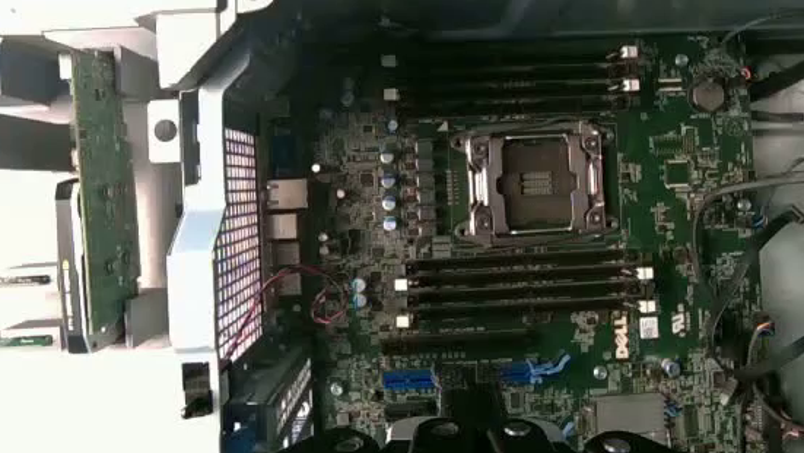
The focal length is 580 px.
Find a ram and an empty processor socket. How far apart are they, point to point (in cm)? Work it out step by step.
Ram: at (99, 192), depth ~ 30.9 cm
Empty processor socket: at (537, 181), depth ~ 35.9 cm
Gap across the image ~ 24.5 cm
Depth gap = 35.9 - 30.9 = 5.0 cm
Distance = sqrt(gap across the image**2 + depth gap**2) = sqrt(24.5**2 + 5.0**2) = 25.0 cm
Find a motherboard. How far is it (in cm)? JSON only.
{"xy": [661, 174], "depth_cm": 36.4}
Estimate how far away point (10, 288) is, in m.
0.36
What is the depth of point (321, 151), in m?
0.36
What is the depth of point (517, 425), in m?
0.11
